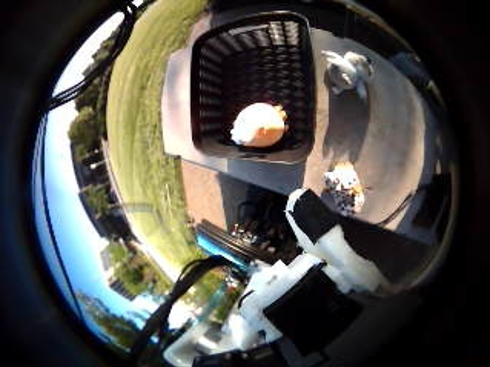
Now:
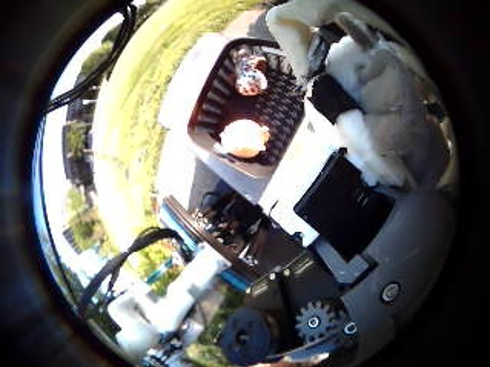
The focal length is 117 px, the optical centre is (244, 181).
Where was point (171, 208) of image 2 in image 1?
[207, 233]
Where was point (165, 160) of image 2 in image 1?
[188, 188]
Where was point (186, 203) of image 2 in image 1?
[223, 222]
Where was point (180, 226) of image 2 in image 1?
[224, 250]
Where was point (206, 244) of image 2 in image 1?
[258, 262]
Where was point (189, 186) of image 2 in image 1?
[220, 204]
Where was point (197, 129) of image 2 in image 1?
[204, 141]
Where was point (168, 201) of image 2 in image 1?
[202, 228]
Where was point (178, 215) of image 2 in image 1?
[218, 239]
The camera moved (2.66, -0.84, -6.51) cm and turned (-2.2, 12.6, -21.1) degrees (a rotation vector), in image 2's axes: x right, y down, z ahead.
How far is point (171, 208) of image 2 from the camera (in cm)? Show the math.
Same point in image 1: (207, 233)
Lens distortion: too large to triangulate
Depth by eye ≈ 40.6 cm
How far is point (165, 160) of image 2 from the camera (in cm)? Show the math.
Same point in image 1: (188, 188)
Lens distortion: too large to triangulate
Depth by eye ≈ 141.3 cm
